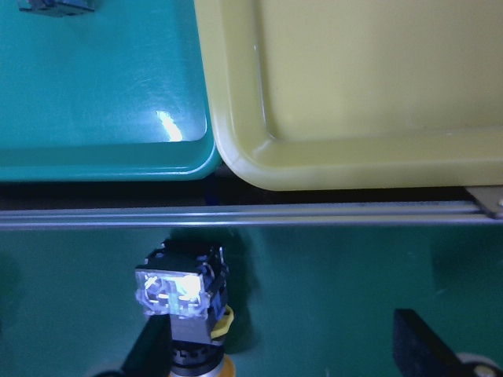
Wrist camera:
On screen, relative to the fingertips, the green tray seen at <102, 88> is higher.
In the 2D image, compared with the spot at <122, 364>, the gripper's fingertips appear higher.
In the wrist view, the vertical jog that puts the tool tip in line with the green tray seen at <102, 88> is 12 centimetres up.
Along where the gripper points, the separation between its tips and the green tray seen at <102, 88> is 10 centimetres.
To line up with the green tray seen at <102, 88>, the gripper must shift left.
